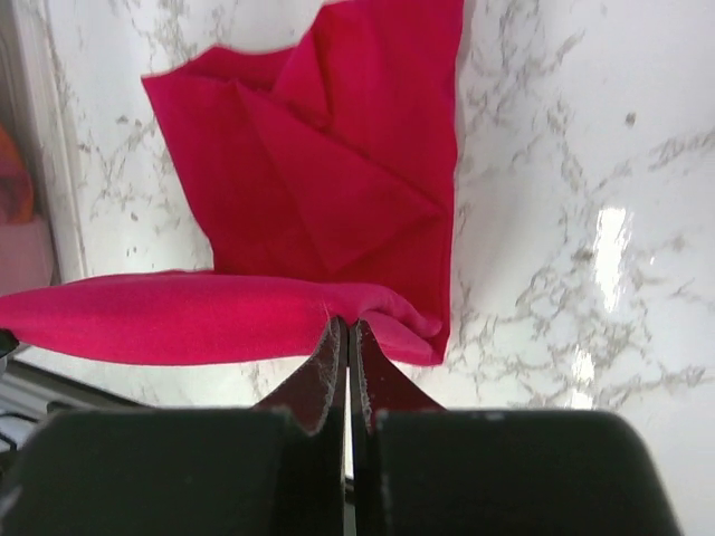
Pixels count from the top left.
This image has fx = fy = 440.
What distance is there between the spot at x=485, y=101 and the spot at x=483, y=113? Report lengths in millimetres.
That's roughly 7 millimetres.
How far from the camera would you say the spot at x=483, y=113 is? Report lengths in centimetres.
I'd estimate 27.8 centimetres.
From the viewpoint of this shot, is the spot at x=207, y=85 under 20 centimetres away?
no
